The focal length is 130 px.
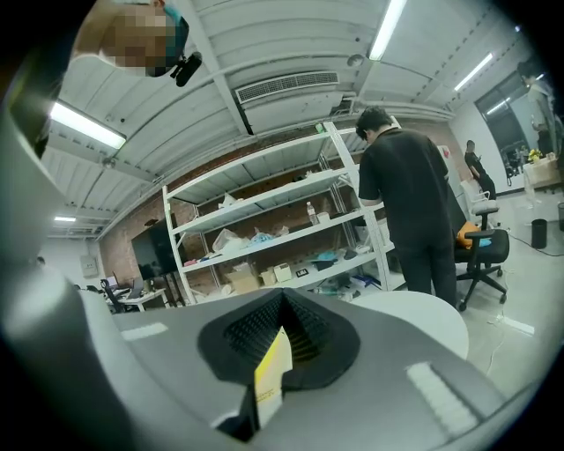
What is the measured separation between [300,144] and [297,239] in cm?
110.7

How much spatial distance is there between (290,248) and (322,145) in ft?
4.247

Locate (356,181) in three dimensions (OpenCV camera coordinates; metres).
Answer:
(0.653, -0.368, 1.081)

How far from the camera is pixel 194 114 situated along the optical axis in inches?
47.21

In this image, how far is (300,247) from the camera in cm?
169.7

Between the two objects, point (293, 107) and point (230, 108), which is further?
point (293, 107)

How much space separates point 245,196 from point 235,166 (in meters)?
0.567

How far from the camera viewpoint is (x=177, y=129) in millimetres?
1300

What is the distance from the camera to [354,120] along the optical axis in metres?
1.683

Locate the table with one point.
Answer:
(414, 316)

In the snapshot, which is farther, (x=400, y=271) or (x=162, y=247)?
(x=162, y=247)

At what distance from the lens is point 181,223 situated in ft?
5.903

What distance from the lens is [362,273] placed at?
4.946 feet

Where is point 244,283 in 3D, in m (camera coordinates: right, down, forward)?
(-0.362, 0.561, 1.147)

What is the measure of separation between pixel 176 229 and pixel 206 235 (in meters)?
0.584

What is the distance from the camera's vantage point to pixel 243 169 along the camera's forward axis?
1.312 meters

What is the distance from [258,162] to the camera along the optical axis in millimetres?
1292

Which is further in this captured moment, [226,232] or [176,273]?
[176,273]
